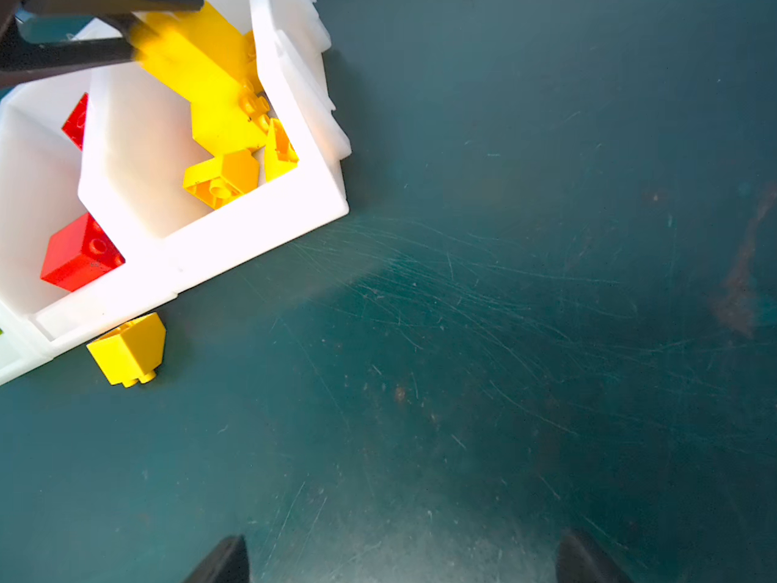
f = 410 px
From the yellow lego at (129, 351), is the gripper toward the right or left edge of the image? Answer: Right.
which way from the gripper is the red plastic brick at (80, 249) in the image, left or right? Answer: Left.
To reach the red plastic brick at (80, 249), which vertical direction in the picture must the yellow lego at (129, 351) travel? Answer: Up.
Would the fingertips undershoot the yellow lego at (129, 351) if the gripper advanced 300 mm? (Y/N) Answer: N.
